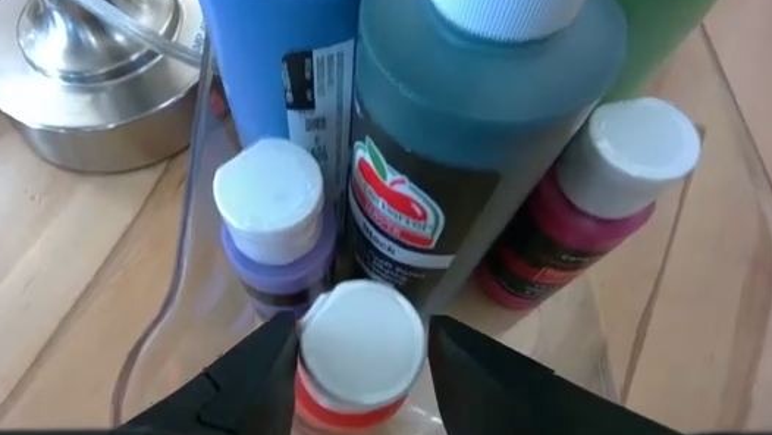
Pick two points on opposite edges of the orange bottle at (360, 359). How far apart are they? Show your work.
Physical size: about 3.8 cm
Edge pixels: (354, 429), (368, 281)
Size in the image = sqrt((368 - 354)^2 + (429 - 281)^2) = 149 px
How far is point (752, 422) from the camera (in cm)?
18.7
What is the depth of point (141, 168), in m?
0.241
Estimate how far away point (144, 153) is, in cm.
23.3
